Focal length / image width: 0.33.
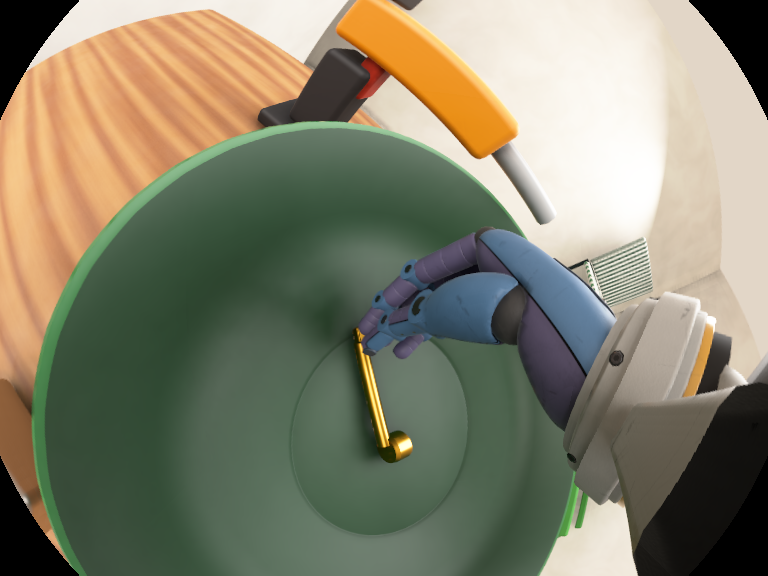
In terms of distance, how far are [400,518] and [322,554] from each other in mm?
88

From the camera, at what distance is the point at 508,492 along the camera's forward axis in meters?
0.216

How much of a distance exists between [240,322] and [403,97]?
2080 millimetres

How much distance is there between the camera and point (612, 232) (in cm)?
154.3

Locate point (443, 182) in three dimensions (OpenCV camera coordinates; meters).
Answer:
(0.051, -0.090, 0.198)

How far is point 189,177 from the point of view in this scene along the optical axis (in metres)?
0.060

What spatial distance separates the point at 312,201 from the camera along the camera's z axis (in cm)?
14.1

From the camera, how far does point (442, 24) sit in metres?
1.019

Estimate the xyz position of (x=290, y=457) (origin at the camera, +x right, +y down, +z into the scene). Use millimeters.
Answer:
(-66, 119, 141)

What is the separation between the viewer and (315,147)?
0.362 feet

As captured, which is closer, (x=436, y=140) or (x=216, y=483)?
(x=216, y=483)

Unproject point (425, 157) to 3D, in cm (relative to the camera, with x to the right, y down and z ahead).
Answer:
(3.1, -9.8, 17.1)

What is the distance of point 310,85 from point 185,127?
5.37 inches

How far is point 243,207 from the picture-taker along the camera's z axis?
97 mm

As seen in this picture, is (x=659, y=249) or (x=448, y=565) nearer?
(x=448, y=565)

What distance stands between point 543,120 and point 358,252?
1.962 m

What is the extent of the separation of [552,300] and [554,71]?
2.039 metres

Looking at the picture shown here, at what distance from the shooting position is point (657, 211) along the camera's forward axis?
1161mm

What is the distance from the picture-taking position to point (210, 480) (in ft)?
0.282

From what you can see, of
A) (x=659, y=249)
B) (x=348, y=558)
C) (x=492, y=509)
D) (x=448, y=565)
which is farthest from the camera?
(x=659, y=249)

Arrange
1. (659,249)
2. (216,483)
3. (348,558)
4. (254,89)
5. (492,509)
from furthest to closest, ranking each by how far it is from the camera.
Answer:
(659,249), (254,89), (492,509), (348,558), (216,483)

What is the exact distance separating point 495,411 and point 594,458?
0.286 m

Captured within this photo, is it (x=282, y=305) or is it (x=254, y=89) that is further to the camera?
(x=254, y=89)
